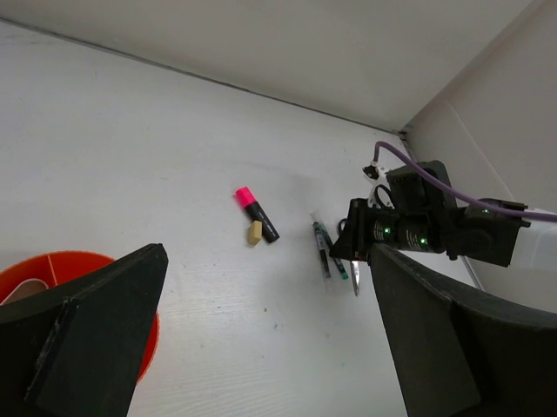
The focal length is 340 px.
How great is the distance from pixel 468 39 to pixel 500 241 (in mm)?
642

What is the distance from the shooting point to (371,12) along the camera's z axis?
681mm

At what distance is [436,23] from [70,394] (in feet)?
2.922

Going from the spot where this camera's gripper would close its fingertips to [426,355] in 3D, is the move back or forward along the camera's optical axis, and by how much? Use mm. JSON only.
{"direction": "back", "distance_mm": 55}

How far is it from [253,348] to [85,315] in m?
0.394

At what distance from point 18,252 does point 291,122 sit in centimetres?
57.2

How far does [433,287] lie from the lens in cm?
9.3

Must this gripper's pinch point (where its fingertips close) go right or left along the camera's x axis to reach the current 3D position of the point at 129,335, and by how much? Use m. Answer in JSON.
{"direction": "left", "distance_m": 0.045}

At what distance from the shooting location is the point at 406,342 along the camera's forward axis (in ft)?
0.358

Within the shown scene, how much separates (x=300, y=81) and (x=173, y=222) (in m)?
0.486

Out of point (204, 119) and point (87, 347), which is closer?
point (87, 347)

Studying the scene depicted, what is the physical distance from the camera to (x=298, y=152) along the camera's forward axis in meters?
0.731

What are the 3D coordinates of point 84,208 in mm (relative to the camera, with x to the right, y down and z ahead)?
(-256, -7, 441)

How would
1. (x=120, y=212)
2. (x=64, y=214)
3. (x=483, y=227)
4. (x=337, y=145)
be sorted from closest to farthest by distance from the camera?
(x=483, y=227) → (x=64, y=214) → (x=120, y=212) → (x=337, y=145)

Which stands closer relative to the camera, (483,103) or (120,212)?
(120,212)

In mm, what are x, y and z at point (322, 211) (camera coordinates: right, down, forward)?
(81, -4, 664)

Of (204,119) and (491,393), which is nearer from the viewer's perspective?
(491,393)

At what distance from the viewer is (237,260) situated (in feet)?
1.679

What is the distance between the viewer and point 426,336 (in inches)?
3.71

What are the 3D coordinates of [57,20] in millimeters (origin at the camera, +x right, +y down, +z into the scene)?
(-379, -328, 572)

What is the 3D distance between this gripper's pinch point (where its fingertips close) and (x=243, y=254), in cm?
38.0

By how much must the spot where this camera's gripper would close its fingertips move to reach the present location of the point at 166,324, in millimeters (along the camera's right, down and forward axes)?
(-134, 120, 265)

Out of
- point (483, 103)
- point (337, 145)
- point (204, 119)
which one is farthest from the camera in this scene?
point (483, 103)

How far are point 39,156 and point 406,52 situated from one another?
765 millimetres

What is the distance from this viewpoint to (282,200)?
62.9cm

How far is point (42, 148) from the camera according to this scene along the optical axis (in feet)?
1.491

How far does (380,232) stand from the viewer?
497 mm
